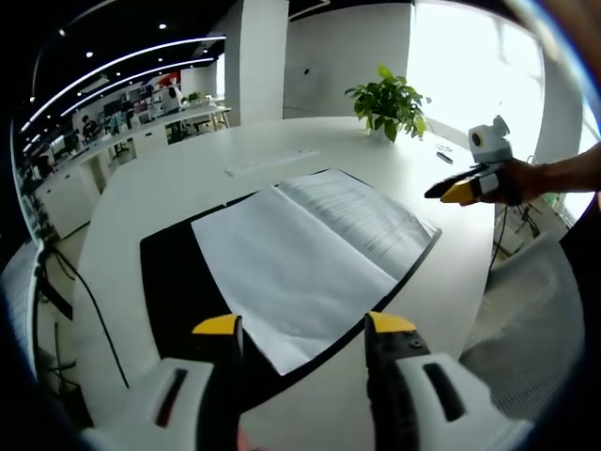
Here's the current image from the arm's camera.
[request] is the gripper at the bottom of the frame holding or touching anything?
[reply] Its jaws are open and it doesn't appear to be holding anything.
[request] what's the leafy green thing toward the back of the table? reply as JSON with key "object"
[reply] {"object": "potted plant"}
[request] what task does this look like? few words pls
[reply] Handling paper pages on a table
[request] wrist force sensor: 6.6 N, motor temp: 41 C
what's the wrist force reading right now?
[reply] The wrist force sensor reads 6.6 N.
[request] Please give distance of the blank page @ [282, 272] from point [251, 108]. [millimeters] No need to be exact. Leave out the unit.
[reply] 2863
[request] distance from camera to the blank page @ [282, 272]? [millimeters] No need to be exact. Leave out the unit.
[reply] 248
[request] Find the depth of point [324, 133]. [millimeters] No need to be exact. Leave out the unit.
[reply] 831
